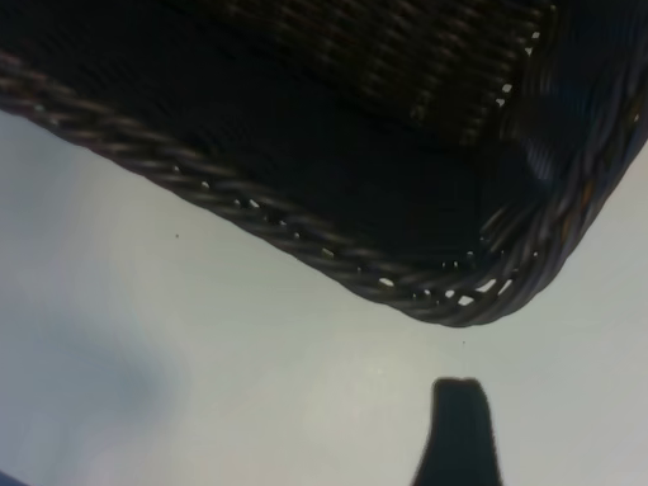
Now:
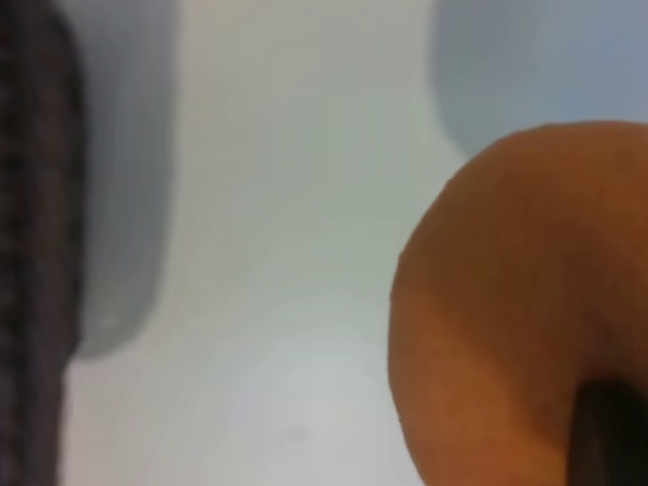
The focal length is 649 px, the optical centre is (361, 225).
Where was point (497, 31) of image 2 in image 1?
out of view
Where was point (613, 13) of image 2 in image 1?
out of view
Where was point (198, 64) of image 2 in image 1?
out of view
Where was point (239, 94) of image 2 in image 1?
out of view
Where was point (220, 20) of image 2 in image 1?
out of view
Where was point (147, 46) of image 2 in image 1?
out of view
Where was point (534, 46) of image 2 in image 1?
out of view
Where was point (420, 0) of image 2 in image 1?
out of view
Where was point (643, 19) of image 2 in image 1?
out of view
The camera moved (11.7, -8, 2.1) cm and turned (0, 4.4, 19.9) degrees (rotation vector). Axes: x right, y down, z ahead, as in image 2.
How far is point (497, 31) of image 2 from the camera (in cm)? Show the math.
Same point in image 1: out of view, so can't triangulate
Estimated depth ≈ 21.8 cm
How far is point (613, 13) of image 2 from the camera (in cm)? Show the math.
Same point in image 1: out of view, so can't triangulate
Estimated depth ≈ 21.5 cm
